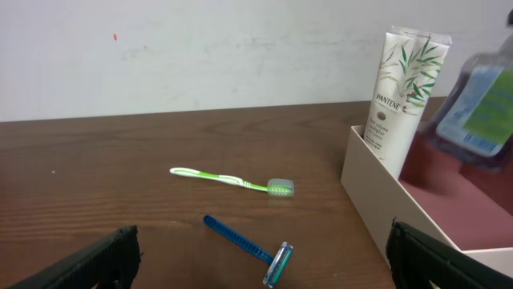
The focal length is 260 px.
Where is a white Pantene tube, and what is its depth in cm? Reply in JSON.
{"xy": [415, 48], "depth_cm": 25.4}
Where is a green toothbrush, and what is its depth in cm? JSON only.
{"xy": [280, 187], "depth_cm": 35.6}
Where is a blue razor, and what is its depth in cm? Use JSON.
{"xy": [276, 262], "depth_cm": 25.8}
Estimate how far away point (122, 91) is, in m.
0.564
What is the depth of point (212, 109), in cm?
61.2
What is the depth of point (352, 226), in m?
0.312
